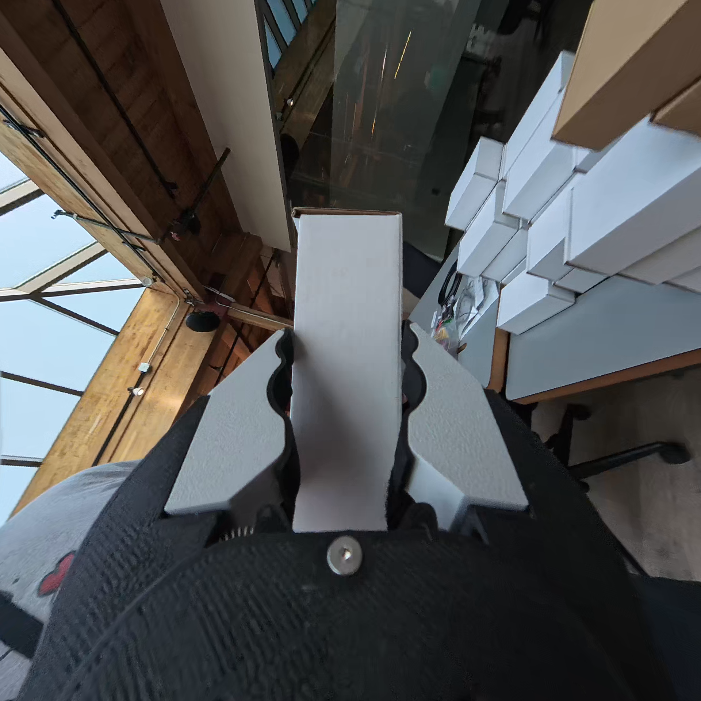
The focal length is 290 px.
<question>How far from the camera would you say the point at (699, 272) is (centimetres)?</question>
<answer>30</answer>
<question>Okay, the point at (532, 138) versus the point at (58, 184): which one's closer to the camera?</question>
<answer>point at (532, 138)</answer>
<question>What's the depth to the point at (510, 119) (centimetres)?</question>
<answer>358</answer>
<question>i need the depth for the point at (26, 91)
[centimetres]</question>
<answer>165</answer>
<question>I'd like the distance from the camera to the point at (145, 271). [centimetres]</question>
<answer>354</answer>
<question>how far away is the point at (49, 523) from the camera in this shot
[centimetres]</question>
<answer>27</answer>
